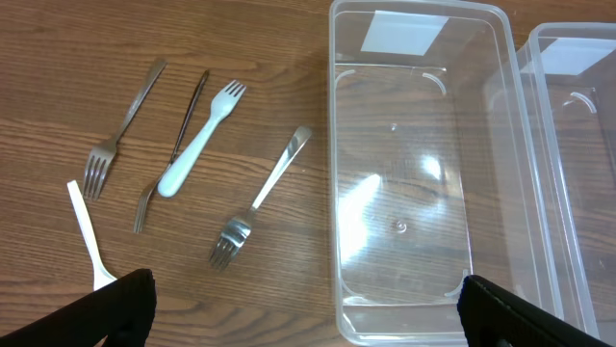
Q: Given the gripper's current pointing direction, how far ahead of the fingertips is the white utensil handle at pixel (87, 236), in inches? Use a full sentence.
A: In the gripper's forward direction, the gap from the tips to the white utensil handle at pixel (87, 236) measures 7.5 in.
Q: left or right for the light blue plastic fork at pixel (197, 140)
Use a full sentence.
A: For alignment with the light blue plastic fork at pixel (197, 140), the direction of travel is left.
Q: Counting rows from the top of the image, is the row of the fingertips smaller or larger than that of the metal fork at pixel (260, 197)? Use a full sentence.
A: The row number is larger for the fingertips.
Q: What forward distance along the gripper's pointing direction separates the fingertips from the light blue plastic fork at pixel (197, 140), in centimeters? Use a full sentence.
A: Along the tool axis, the light blue plastic fork at pixel (197, 140) sits beyond the tool tip by 26.6 cm.
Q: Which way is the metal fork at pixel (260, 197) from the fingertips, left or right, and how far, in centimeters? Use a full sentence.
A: Laterally, the metal fork at pixel (260, 197) lies away from the gripper tips by 5.4 cm to the left.
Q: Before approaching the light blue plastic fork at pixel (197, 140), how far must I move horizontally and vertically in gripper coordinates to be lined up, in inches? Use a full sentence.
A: In gripper coordinates, pointing the fingers straight at the light blue plastic fork at pixel (197, 140) calls for a shift of 5.0 in to the left and 2.0 in down.
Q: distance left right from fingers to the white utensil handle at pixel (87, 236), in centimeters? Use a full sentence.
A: Relative to the jaws, the side-to-side position of the white utensil handle at pixel (87, 236) is 23.1 cm to the left.
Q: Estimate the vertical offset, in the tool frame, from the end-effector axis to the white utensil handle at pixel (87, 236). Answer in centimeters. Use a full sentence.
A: The up/down offset of the white utensil handle at pixel (87, 236) from the tool axis, in the gripper frame, is 12.8 cm down.
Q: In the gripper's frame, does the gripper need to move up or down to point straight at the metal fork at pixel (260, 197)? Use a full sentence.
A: To aim directly at the metal fork at pixel (260, 197), the end effector must shift, in its own frame, down.
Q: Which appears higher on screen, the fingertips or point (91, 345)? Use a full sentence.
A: In the image, the fingertips appear higher than point (91, 345).
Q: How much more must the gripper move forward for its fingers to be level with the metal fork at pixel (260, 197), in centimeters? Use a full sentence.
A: The along-axis distance from the fingertips to the metal fork at pixel (260, 197) works out to 23.2 cm.
